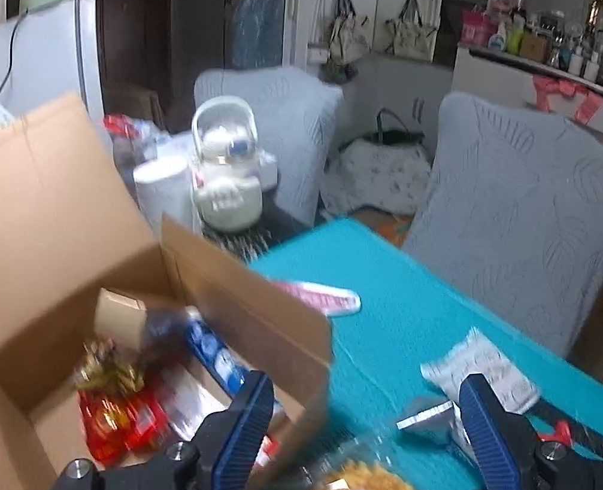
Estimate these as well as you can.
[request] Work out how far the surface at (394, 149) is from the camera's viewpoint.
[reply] 174 cm
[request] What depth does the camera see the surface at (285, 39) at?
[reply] 170 cm
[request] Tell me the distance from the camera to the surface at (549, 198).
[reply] 53 cm
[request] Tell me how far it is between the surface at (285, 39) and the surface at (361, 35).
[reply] 50 cm
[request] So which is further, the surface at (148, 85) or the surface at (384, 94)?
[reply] the surface at (148, 85)
